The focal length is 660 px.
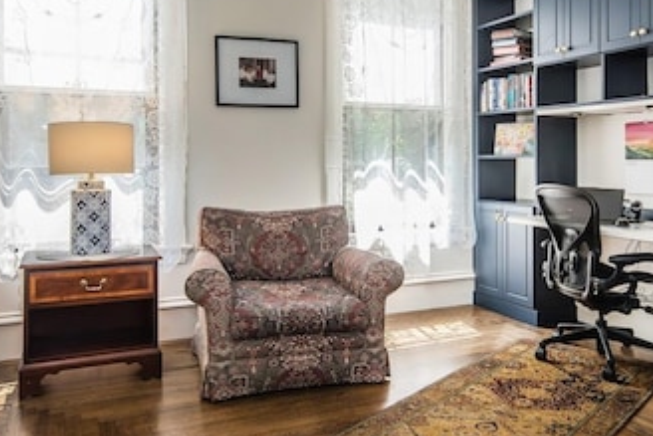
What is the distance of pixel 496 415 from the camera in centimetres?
293

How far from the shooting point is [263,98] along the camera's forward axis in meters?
4.15

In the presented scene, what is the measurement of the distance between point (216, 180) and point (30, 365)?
1.43 meters

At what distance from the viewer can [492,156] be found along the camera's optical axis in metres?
4.67

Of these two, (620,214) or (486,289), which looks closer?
(620,214)

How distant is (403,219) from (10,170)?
2.43 meters

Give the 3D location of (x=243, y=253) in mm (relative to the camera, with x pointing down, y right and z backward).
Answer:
(184, -449, -3704)

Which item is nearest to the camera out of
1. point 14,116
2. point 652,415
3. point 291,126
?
point 652,415

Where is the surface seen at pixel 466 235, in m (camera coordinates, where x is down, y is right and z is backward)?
(0.12, 1.03, -4.81)

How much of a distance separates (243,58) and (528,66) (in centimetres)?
201

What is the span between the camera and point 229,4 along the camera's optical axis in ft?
13.2

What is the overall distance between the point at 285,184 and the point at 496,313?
176cm

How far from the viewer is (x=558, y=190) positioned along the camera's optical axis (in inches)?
136

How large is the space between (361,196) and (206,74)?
1.29 metres

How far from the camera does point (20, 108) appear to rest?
356 cm

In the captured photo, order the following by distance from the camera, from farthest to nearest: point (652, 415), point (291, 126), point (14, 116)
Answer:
point (291, 126) > point (14, 116) > point (652, 415)

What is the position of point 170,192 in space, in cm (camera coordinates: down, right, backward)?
(-16, -90, -389)

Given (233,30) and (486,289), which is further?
(486,289)

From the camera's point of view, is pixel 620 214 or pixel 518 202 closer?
pixel 620 214

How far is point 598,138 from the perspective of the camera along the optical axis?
425 centimetres

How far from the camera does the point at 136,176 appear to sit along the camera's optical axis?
12.7 feet

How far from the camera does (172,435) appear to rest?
2810mm

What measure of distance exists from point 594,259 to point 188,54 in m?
2.57
